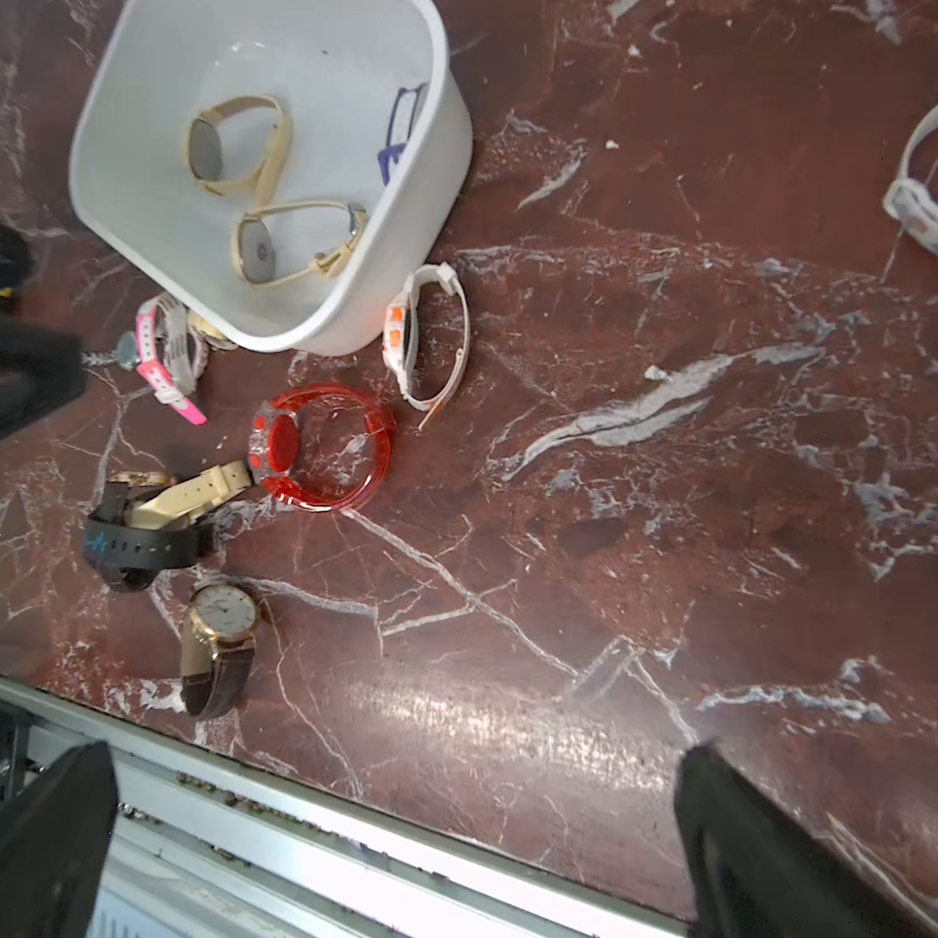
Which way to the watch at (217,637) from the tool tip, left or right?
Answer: Left.
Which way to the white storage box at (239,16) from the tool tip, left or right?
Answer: Left.
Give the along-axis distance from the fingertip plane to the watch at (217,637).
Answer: Approximately 0.168 metres.
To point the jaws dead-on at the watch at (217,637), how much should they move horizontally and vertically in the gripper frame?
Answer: 0.089 metres to the left and 0.134 metres down.
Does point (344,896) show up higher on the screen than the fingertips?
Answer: No.
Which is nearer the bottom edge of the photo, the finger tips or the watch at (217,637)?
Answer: The finger tips.
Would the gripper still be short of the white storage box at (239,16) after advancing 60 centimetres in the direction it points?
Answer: No.
